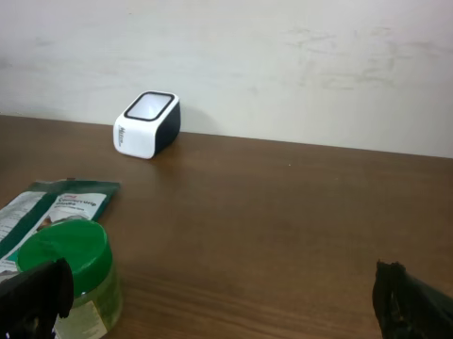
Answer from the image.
How far should you strafe to line up with the packet @ (60, 201)?
1) right by 204 millimeters
2) left by 204 millimeters
2) left by 204 millimeters
After a 200 millimeters push forward along its pointing axis, is the end effector still shy of the packet @ (60, 201)?
1) Yes
2) No
1) Yes
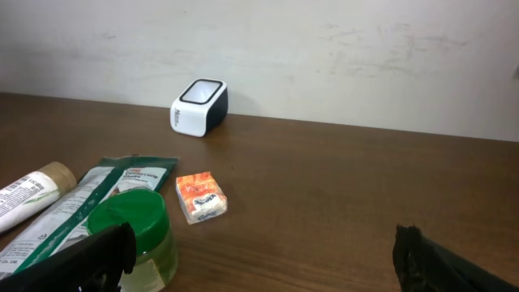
How far should you strafe to line up with the packet @ (203, 198)?
1) right by 71 millimeters
2) left by 71 millimeters
2) left by 71 millimeters
After a 400 millimeters push forward along its pointing axis, is the end effector still shy of the packet @ (203, 198)?
1) Yes
2) No
2) No
